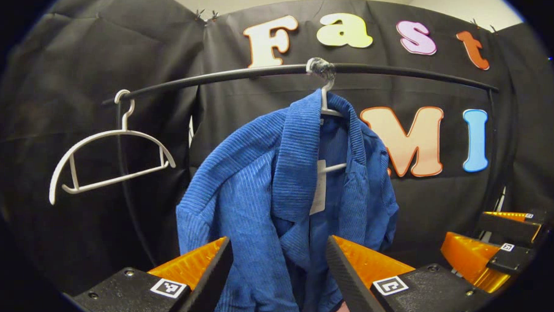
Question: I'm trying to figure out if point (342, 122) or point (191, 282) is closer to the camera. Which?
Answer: Point (191, 282).

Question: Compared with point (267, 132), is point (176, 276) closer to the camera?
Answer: Yes.

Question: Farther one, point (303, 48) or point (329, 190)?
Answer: Point (303, 48).

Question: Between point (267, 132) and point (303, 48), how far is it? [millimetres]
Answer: 702mm.

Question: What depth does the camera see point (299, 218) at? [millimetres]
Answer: 219mm.

